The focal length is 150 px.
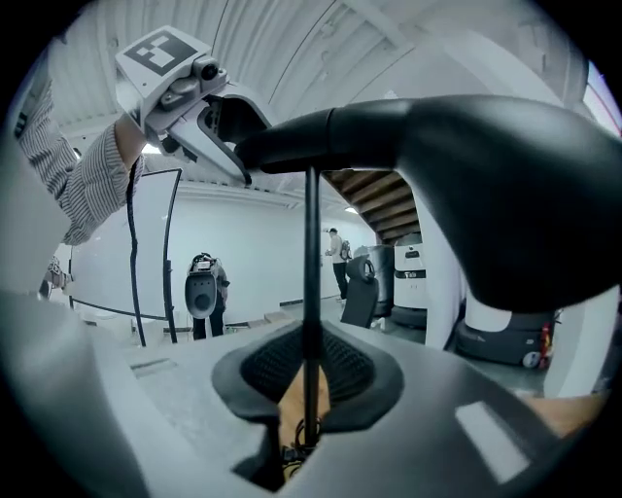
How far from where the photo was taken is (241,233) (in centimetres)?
285.6

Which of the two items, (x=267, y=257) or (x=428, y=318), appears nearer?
(x=428, y=318)

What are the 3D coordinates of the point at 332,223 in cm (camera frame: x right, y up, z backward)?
(54.6, 65.1, -377.4)

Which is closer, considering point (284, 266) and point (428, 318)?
point (428, 318)

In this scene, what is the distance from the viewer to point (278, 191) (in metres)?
2.731

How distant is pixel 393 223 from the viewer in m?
2.606

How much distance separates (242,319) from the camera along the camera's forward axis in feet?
8.546

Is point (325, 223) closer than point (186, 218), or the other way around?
point (186, 218)

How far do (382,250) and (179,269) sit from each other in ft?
11.437

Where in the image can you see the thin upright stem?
[311, 255]

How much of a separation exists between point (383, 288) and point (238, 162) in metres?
2.210

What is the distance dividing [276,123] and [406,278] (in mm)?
2498

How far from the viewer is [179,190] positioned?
2160 mm

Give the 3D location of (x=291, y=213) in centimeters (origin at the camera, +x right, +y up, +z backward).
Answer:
(-50.7, 84.4, -350.0)

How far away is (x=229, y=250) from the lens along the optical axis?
2.696 metres

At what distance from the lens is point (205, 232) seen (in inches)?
97.91

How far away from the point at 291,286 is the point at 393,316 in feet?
7.346

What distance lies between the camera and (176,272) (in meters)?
2.115
